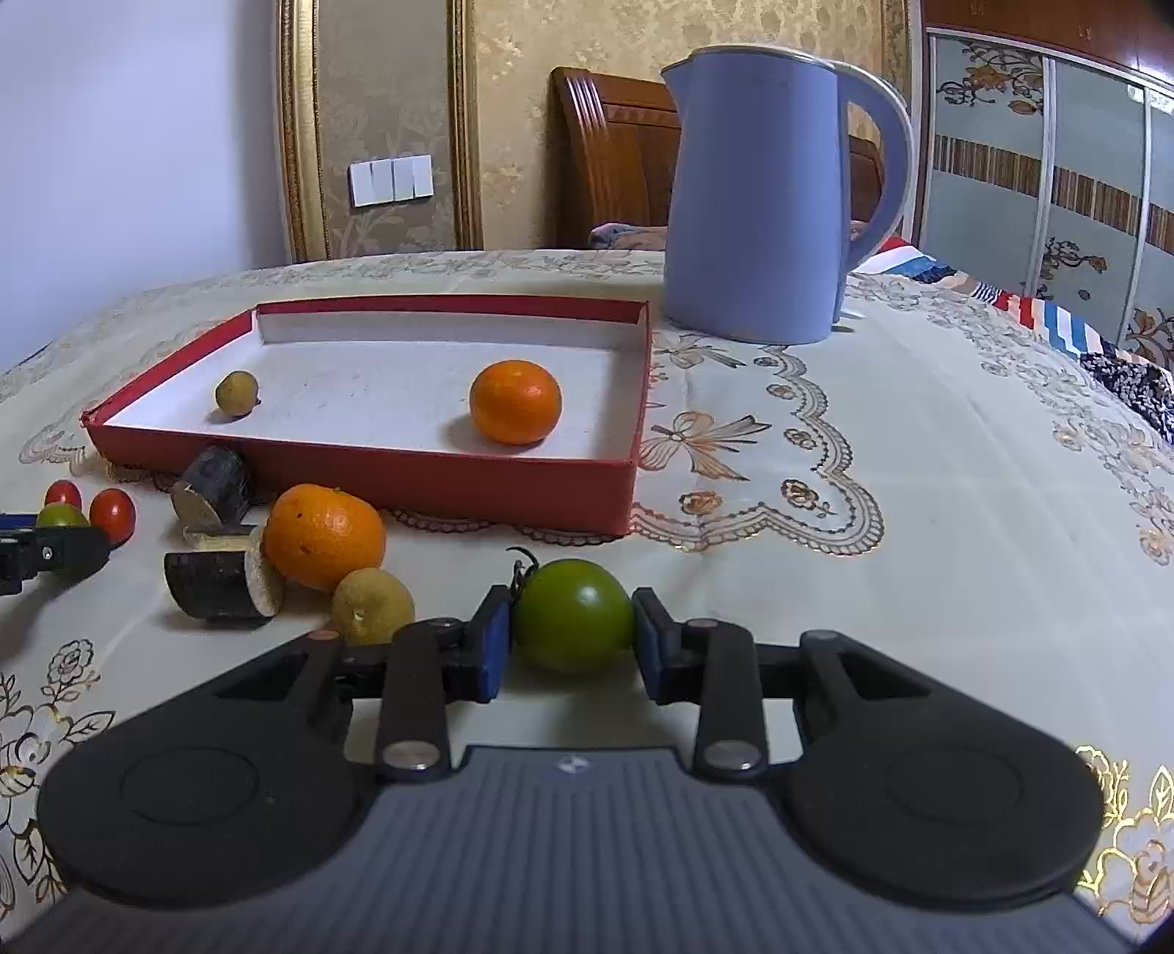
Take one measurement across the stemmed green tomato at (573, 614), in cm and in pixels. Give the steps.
True size ≈ 2.9 cm
Edges: (573, 558), (573, 674)
Size in the image = 674 - 558 = 116 px
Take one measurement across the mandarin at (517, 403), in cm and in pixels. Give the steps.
True size ≈ 4.3 cm
Edges: (469, 403), (562, 403)
Size in the image = 562 - 469 = 93 px
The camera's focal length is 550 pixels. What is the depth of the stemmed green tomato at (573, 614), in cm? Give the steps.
Distance = focal length × true size / size in the image = 550 × 2.9 / 116 = 13.8 cm
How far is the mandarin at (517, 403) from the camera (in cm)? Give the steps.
Distance = focal length × true size / size in the image = 550 × 4.3 / 93 = 25.4 cm
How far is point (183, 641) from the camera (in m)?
0.153
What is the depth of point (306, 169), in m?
0.816
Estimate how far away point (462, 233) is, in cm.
108.3
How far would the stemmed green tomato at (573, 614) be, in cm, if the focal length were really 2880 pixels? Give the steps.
Distance = focal length × true size / size in the image = 2880 × 2.9 / 116 = 72.0 cm
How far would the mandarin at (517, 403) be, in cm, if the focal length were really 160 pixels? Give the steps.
Distance = focal length × true size / size in the image = 160 × 4.3 / 93 = 7.4 cm
